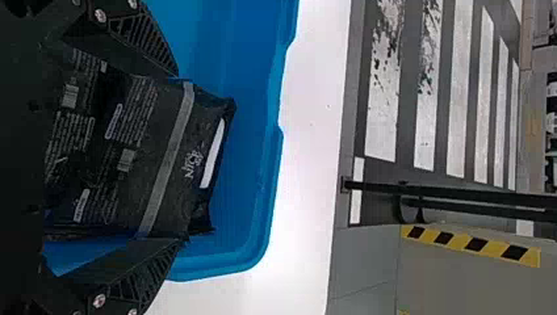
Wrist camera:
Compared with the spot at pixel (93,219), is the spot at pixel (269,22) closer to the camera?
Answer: No
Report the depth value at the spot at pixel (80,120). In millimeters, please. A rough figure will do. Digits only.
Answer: 181
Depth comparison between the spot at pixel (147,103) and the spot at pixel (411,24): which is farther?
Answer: spot at pixel (411,24)
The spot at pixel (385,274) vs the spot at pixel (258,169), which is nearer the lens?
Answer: spot at pixel (258,169)
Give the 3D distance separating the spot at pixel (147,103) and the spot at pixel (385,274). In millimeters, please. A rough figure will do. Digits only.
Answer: 2178
